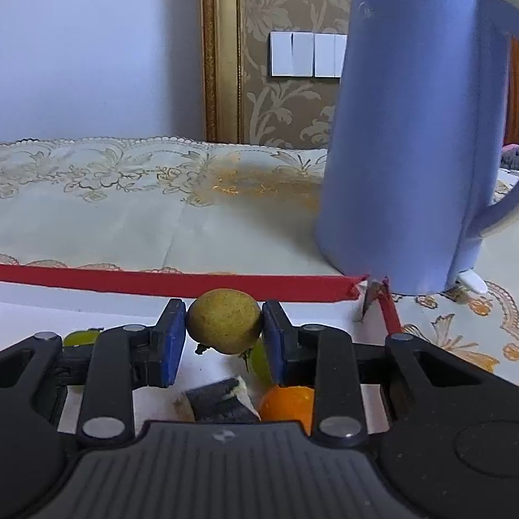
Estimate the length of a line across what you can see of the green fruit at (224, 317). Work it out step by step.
Physical size ≈ 2.2 cm
Opposite edges: (224, 289), (224, 353)
Size in pixels = 353 - 289 = 64 px
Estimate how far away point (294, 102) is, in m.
0.788
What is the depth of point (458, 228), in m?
0.254
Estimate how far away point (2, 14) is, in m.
0.737
